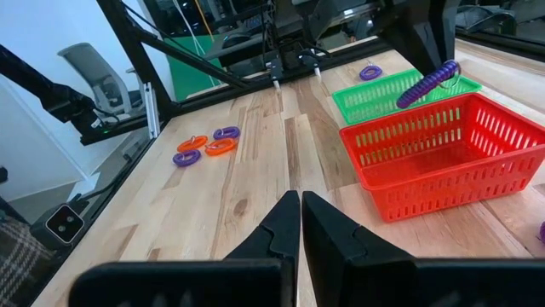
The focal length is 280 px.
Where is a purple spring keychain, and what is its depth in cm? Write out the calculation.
Location: (186, 158)
Opposite edges: (174, 162), (200, 154)
Apparent size = sqrt((200 - 174)^2 + (162 - 154)^2) = 27 px
Actual size: about 5.1 cm
Depth = focal length * actual size / apparent size = 280 * 5.1 / 27 = 52.9 cm
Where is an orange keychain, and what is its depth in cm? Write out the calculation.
Location: (193, 143)
Opposite edges: (178, 150), (206, 136)
Apparent size = sqrt((206 - 178)^2 + (150 - 136)^2) = 31 px
Actual size: about 6.3 cm
Depth = focal length * actual size / apparent size = 280 * 6.3 / 31 = 56.9 cm
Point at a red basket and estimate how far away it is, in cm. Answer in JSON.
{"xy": [449, 153], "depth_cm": 31.7}
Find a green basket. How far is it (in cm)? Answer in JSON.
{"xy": [366, 101], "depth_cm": 40.4}
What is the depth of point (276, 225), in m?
0.074
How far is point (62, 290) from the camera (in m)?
0.325
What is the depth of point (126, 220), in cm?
40.8
